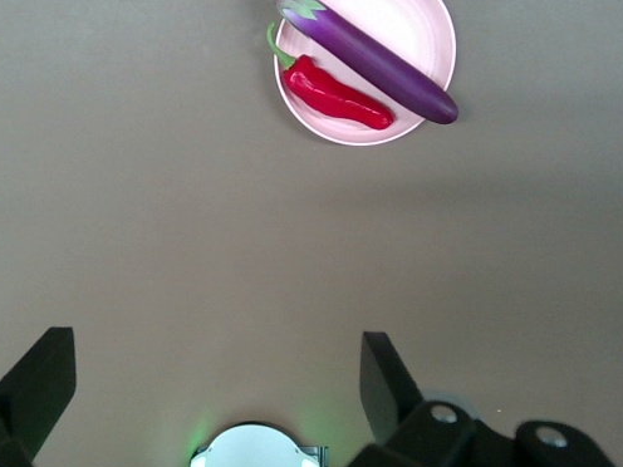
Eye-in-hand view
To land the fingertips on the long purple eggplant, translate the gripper 12.4 cm right, 16.2 cm up and 35.7 cm forward.
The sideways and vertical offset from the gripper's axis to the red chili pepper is 8.6 cm right and 12.4 cm up.
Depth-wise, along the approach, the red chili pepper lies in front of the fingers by 38.3 cm.
